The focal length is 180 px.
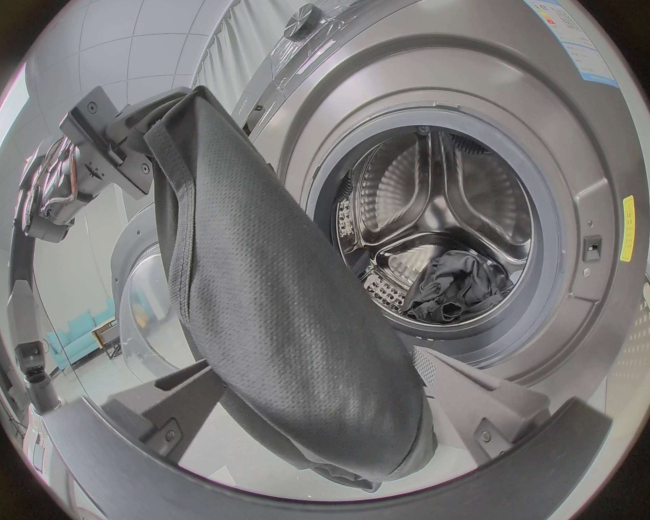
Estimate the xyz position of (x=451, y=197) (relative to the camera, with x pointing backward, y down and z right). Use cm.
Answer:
(-34.2, -14.2, 28.8)

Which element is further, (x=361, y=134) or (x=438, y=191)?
(x=438, y=191)

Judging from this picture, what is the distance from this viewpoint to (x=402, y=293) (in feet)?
1.666

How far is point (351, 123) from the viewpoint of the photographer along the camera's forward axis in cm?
17.0

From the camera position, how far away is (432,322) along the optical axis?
27.9 cm

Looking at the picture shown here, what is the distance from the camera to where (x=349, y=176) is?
252 mm

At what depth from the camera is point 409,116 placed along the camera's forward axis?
0.406 ft

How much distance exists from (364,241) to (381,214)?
0.109m

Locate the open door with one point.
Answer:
[141,298]

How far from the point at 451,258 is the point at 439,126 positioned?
0.810ft

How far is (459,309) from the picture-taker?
23.3 centimetres

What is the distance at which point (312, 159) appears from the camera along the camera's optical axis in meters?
0.226

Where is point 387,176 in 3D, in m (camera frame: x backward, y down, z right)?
(-0.451, -0.230, 0.173)

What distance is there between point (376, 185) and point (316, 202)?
0.319 meters

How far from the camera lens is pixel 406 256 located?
493 millimetres

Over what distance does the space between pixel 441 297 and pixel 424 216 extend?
0.691 ft

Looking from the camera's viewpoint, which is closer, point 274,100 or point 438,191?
point 274,100

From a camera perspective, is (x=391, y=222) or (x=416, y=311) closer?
(x=416, y=311)
